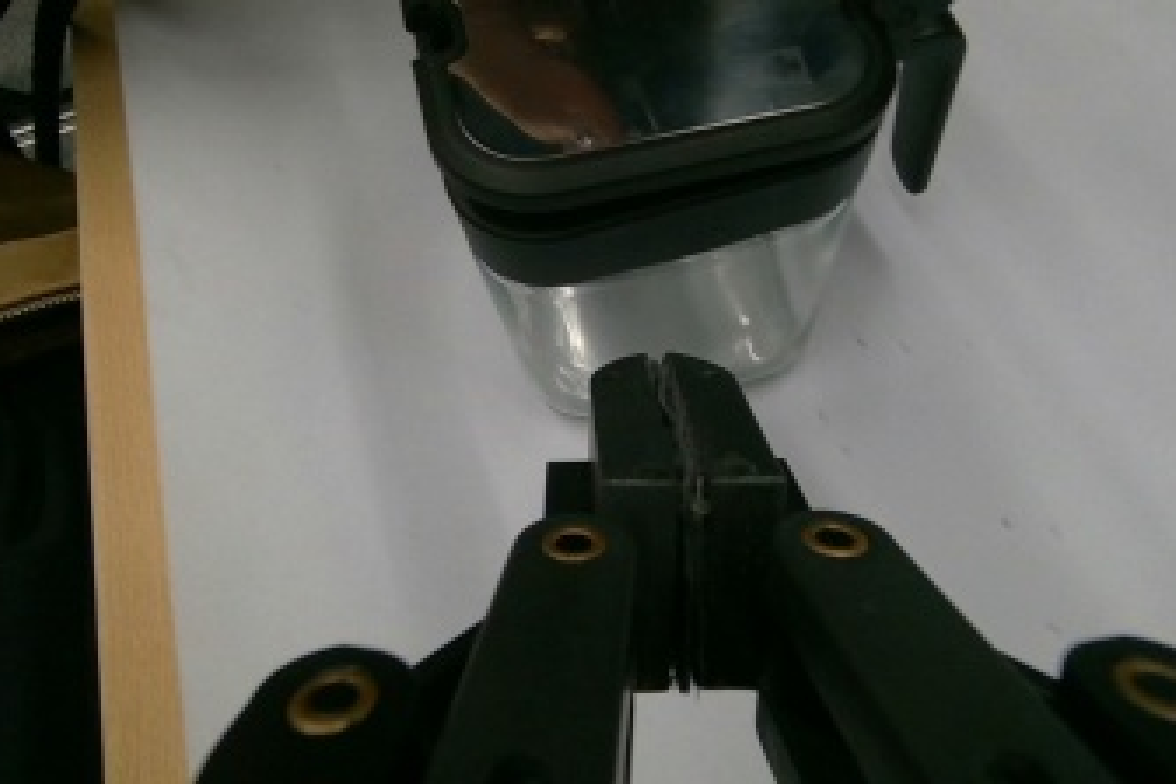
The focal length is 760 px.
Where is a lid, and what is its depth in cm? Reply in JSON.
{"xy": [649, 68], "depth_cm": 11.7}
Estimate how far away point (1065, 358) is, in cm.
18.4
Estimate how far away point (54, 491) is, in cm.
23.3
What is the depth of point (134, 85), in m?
0.262
